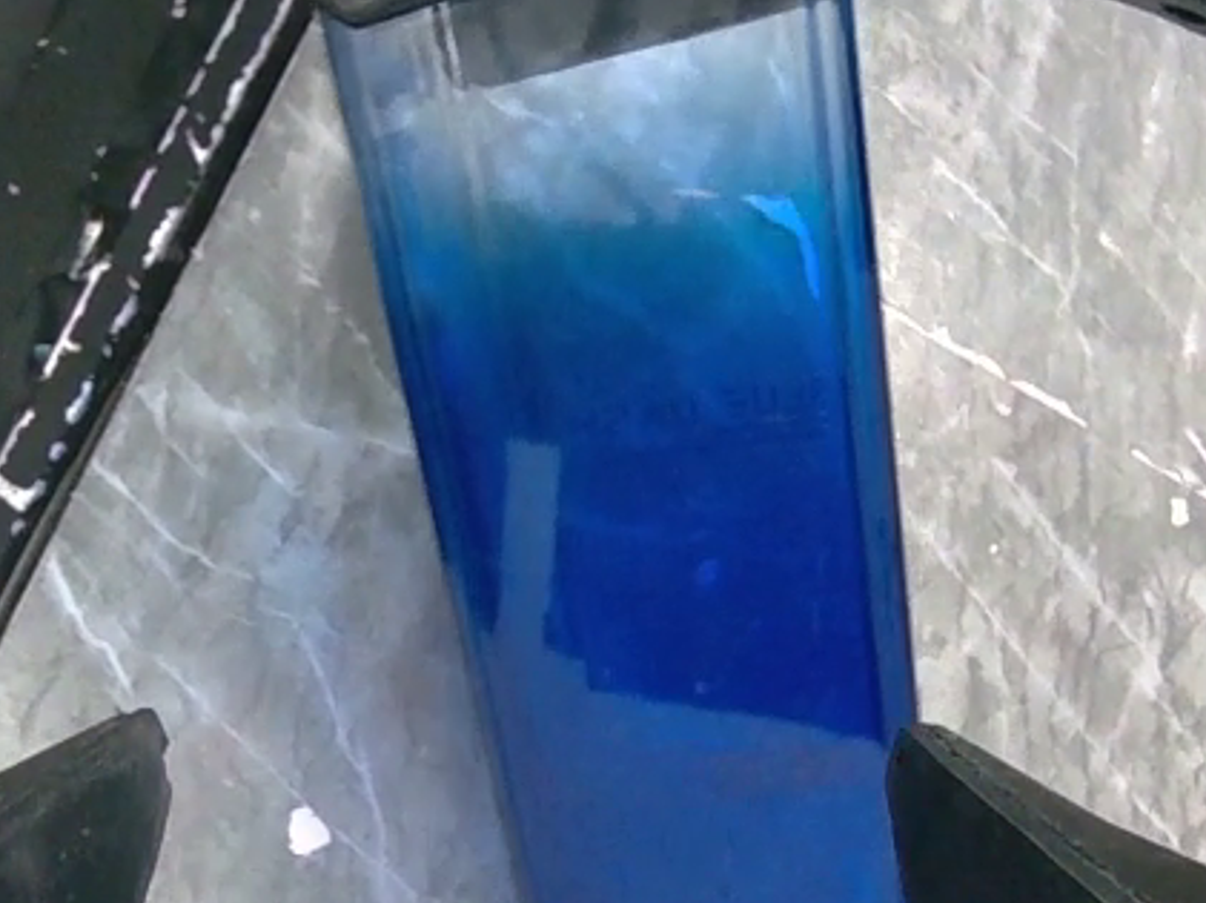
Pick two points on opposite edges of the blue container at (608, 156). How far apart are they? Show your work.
True size ≈ 5.6 cm
Opposite edges: (468, 641), (904, 595)
Size in the image = √((904 - 468)² + (641 - 595)²) = 438 px
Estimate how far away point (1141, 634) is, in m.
0.331
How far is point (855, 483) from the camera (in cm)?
15.0
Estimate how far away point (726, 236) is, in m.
0.142
